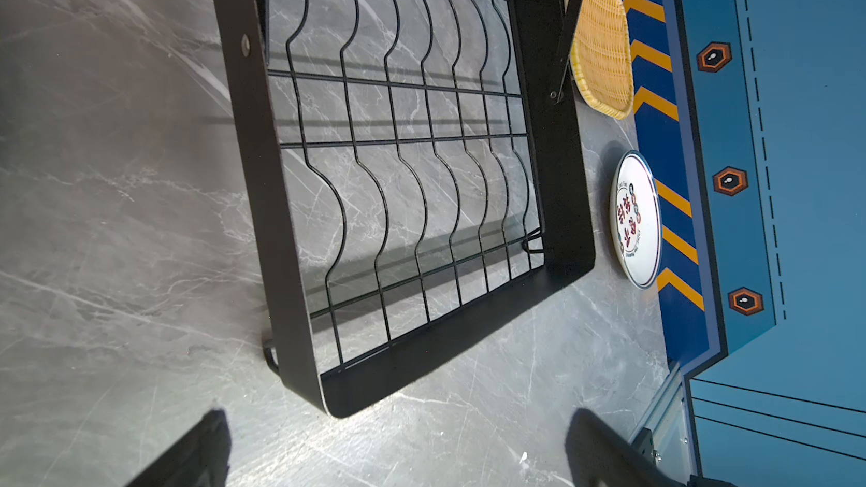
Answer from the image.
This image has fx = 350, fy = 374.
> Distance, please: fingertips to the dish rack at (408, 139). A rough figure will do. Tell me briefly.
The gap is 21 centimetres.
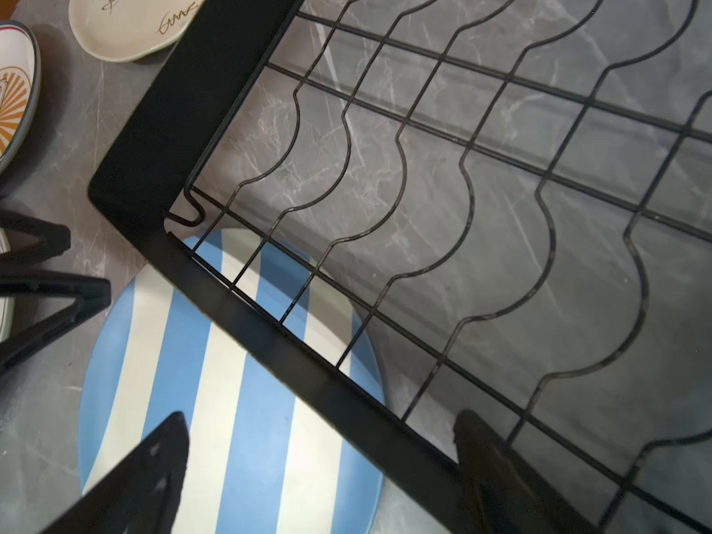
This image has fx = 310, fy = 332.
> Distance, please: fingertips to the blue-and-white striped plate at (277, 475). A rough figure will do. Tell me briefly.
The gap is 11 centimetres.
